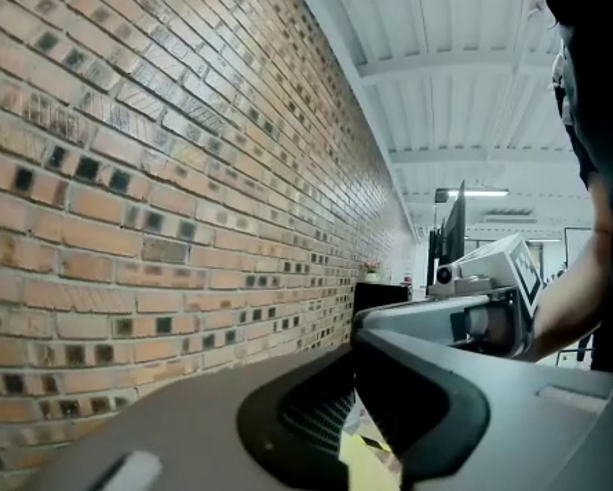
[request] Do you think pixel column 389, row 42 or pixel column 369, row 79 is closer to the camera?
[reply] pixel column 389, row 42
[request] Is it the case that pixel column 251, row 293 is closer to the camera than pixel column 373, row 156? (Y/N)
[reply] Y
[request] Which sits further from the lens, pixel column 411, row 348 or pixel column 335, row 83?
[reply] pixel column 335, row 83
